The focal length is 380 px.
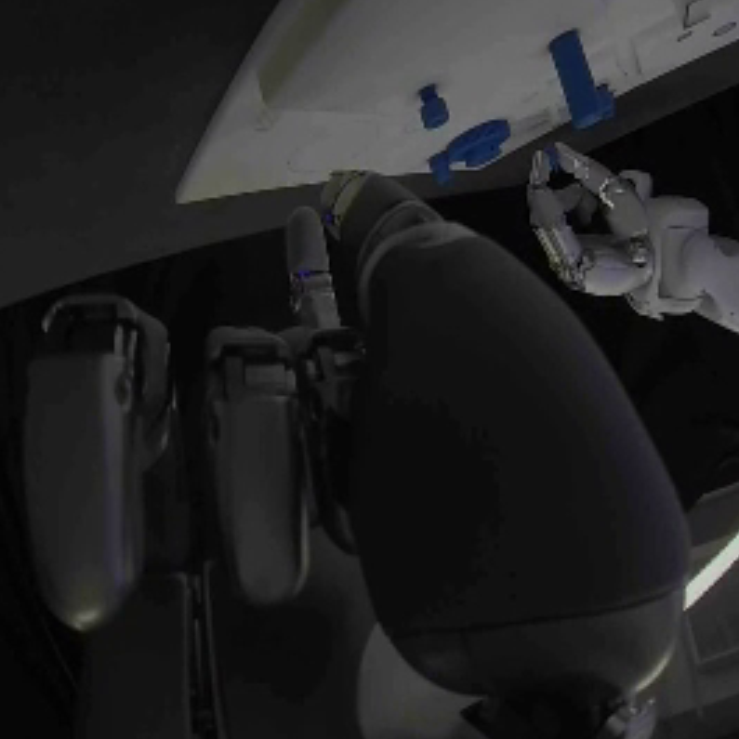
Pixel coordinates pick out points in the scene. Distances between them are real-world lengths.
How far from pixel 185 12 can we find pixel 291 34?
1.31 inches

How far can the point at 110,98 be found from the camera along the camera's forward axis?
0.318ft

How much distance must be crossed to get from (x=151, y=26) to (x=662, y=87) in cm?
53.1

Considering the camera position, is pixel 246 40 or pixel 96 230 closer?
pixel 246 40

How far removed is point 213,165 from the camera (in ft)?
0.540

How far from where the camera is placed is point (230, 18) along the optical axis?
0.293 ft

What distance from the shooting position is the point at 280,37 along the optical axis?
9.7 cm

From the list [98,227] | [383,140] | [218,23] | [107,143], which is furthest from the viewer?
[383,140]

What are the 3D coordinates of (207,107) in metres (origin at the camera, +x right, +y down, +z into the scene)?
(-0.068, -0.083, 0.129)

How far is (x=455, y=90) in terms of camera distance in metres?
0.154

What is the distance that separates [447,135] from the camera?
26.2cm

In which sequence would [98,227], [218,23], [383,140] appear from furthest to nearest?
[383,140] → [98,227] → [218,23]

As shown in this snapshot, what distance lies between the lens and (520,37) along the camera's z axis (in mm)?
121

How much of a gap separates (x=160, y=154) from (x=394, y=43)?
0.114 meters

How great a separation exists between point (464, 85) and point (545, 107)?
17.9 centimetres

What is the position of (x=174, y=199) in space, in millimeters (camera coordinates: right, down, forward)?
(-115, -75, 192)

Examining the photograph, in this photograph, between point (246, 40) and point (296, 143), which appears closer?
point (246, 40)

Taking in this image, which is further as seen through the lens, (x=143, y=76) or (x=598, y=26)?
(x=598, y=26)

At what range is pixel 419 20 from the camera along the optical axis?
0.308 ft

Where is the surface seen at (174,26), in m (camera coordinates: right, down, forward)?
(-0.061, -0.078, 0.083)

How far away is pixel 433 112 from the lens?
143 mm

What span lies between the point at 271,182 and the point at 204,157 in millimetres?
71

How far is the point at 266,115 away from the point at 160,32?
64 mm
